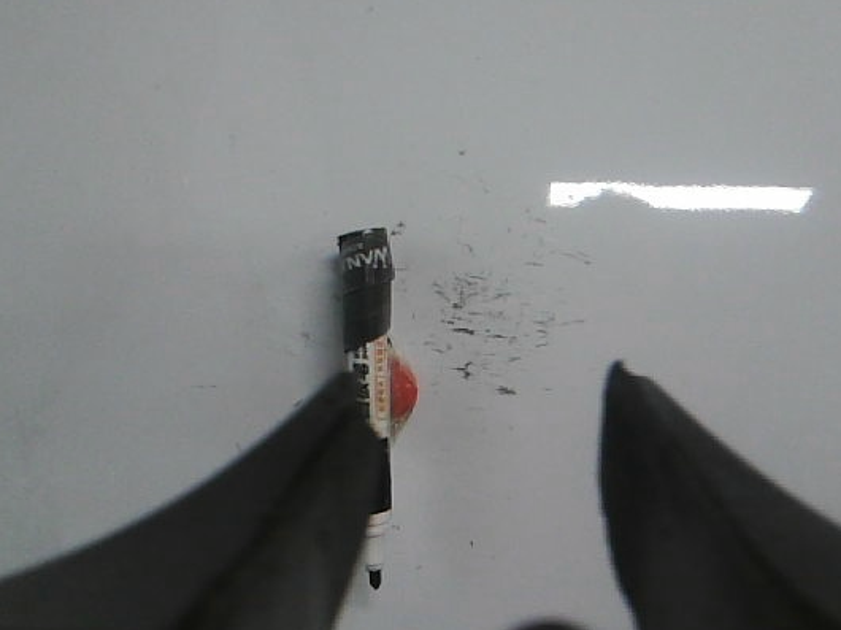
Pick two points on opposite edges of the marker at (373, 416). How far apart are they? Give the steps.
Physical size ≈ 14.7 cm
Endpoints: (364, 231), (381, 578)
Apparent size = √((381 - 364)² + (578 - 231)²) = 347 px
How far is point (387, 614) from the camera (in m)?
0.331
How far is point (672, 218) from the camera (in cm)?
32.6
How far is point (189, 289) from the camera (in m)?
0.322
